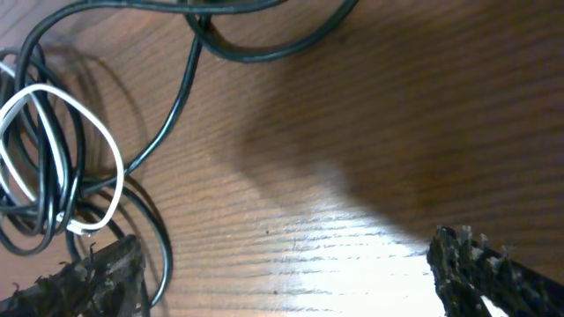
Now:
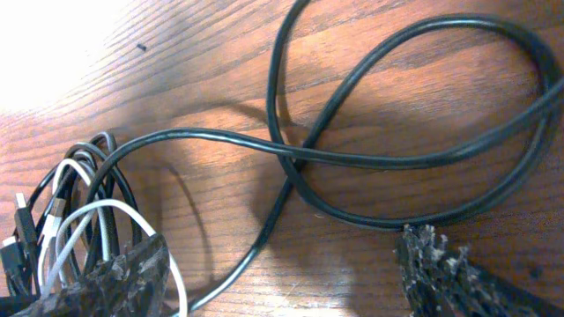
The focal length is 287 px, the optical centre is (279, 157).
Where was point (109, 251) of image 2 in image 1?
[52, 131]
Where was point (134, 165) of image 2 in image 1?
[59, 64]
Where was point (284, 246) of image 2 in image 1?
[190, 85]
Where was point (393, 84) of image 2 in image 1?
out of view
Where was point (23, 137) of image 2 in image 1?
out of view
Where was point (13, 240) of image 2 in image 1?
out of view
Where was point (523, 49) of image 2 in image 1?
out of view
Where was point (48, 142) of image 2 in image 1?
out of view
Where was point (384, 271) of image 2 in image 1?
[259, 75]
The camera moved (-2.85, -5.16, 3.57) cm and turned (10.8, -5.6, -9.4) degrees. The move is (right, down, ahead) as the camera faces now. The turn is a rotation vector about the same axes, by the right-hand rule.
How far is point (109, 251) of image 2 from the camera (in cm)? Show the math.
In image 1: (52, 131)
Lens distortion: small
With the camera's turn undone = (52, 131) rotated by (-10.8, 5.6, 9.4) degrees = (99, 153)
Parallax in y = 153 - 251 = -98 px
Pixels from centre = 153 - 157 = -4 px
Depth = (focal length * move down - pixels from centre * move ahead) / parallax = (287 * (-5.16) - (-4) * 3.57) / (-98) = (-1480.92 - (-14.28)) / (-98) = -1466.64 / (-98) = 15.0 cm
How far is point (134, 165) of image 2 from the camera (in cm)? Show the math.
In image 1: (59, 64)
Lens distortion: small
With the camera's turn undone = (59, 64) rotated by (-10.8, 5.6, 9.4) degrees = (121, 96)
Parallax in y = 96 - 165 = -69 px
Pixels from centre = 96 - 157 = -61 px
Depth = (focal length * move down - pixels from centre * move ahead) / parallax = (287 * (-5.16) - (-61) * 3.57) / (-69) = (-1480.92 - (-217.77)) / (-69) = -1263.15 / (-69) = 18.3 cm
